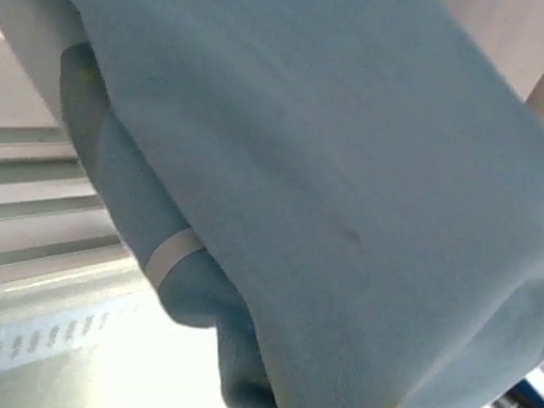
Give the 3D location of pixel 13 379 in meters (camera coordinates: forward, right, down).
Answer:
(0.343, -0.151, 0.103)

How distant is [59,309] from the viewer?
0.33 metres

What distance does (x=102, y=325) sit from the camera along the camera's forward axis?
14.50 inches

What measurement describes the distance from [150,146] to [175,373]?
418 millimetres

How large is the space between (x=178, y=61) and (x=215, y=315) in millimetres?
45

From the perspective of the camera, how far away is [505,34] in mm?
500

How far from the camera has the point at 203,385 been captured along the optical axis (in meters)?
0.53

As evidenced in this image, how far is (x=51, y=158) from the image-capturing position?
26.6 cm

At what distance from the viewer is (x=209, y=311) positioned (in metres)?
0.09

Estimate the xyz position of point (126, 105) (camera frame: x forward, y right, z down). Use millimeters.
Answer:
(98, -24, -16)

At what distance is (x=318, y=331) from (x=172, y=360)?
1.314 ft

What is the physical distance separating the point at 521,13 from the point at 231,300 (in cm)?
50.2

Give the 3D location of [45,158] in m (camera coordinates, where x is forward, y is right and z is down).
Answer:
(0.263, -0.101, -0.020)

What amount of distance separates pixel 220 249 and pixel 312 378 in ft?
0.08

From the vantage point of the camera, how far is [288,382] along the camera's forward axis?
79 mm

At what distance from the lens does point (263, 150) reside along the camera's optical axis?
100mm

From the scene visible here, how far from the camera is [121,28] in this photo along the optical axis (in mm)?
103
